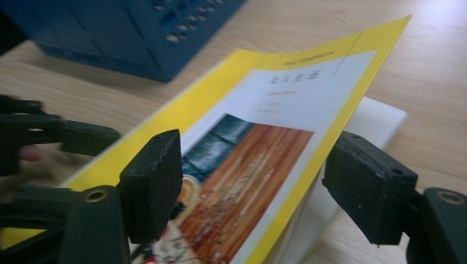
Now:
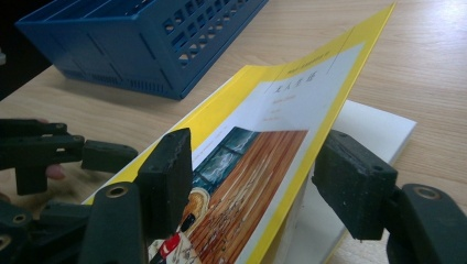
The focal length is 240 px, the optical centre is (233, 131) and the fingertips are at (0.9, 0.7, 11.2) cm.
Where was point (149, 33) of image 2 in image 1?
[137, 9]
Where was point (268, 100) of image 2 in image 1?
[262, 90]
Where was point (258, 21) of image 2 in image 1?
[251, 5]
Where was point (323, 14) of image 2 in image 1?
[318, 2]
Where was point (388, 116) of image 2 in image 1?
[379, 105]
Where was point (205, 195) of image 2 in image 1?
[195, 183]
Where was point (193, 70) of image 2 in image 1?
[182, 53]
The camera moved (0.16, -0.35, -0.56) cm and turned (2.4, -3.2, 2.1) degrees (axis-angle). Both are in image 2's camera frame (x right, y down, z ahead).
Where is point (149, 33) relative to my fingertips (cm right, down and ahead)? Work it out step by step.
Same point in image 1: (137, 9)
Lens distortion: small
Without the rotation = (137, 9) rotated by (-2.4, 3.2, -2.1) degrees = (150, 27)
Shift in y = 27 - 33 = -6 px, too small to triangulate
Depth by eye ≈ 20.1 cm
Right of the camera = (x - centre x) · depth / focal length = (149 - 233) · 20.1 / 240 = -7.0 cm
Down from the camera = (y - centre y) · depth / focal length = (33 - 131) · 20.1 / 240 = -8.2 cm
Offset = (right, down, depth) - fingertips = (-7.0, -8.2, 20.1) - (0.9, 0.7, 11.2) = (-7.9, -8.9, 8.9) cm
Between the fingers? no
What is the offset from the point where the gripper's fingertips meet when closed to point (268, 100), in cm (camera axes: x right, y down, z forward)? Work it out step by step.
Same point in image 1: (262, 90)
Lens distortion: small
Without the rotation = (262, 90) rotated by (-2.4, 3.2, -2.1) degrees = (274, 99)
Shift in x = 274 - 268 = 6 px, too small to triangulate
Depth by eye ≈ 17.7 cm
Right of the camera = (x - centre x) · depth / focal length = (268 - 233) · 17.7 / 240 = 2.6 cm
Down from the camera = (y - centre y) · depth / focal length = (100 - 131) · 17.7 / 240 = -2.3 cm
Offset = (right, down, depth) - fingertips = (2.6, -2.3, 17.7) - (0.9, 0.7, 11.2) = (1.7, -3.0, 6.5) cm
Between the fingers? no
